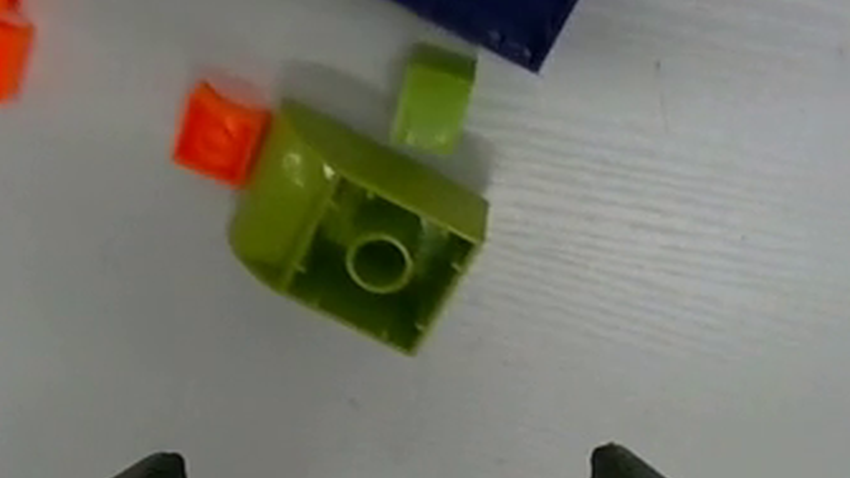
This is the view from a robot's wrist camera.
Question: need width of the small square lime-green brick at pixel (436, 89)
Answer: 13 mm

Question: Width across the smaller orange-red lego at pixel (223, 132), please.
Answer: 17 mm

Question: From this photo, how wide is the larger lime-green curved brick at pixel (352, 228)?
A: 23 mm
B: 45 mm
Answer: B

Question: Measure longest side of the small square lime-green brick at pixel (436, 89).
Answer: 19 mm

Question: Estimate the true distance between the small square lime-green brick at pixel (436, 89) and the larger lime-green curved brick at pixel (352, 228).
A: 32 mm
B: 46 mm
Answer: A

